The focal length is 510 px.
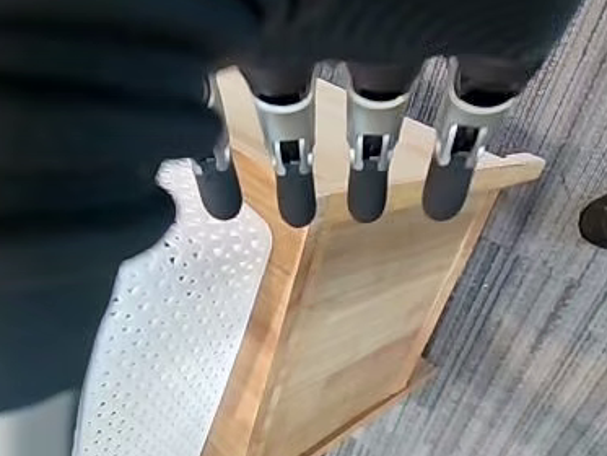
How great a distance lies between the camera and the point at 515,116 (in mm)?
672

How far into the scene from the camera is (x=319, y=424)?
0.54m

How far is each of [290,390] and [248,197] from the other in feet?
0.65

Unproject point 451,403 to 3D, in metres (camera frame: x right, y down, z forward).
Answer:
(0.233, 0.275, 0.783)

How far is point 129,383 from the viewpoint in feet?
1.01

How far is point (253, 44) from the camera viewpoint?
66mm

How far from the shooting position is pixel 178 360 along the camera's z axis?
0.34 m

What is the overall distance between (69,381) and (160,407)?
0.31m

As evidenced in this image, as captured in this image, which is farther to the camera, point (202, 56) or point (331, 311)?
point (331, 311)

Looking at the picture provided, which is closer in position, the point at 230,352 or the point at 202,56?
the point at 202,56

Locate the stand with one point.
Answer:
[352, 342]

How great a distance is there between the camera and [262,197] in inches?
13.27

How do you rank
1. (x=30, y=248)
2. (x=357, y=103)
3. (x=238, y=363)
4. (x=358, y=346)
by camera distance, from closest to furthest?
(x=30, y=248)
(x=357, y=103)
(x=238, y=363)
(x=358, y=346)

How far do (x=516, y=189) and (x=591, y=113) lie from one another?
0.12 metres

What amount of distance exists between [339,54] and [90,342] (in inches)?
2.14

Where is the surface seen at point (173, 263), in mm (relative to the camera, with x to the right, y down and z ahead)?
(-73, 20, 287)

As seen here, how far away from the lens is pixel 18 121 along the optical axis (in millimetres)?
49

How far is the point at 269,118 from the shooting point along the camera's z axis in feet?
0.51
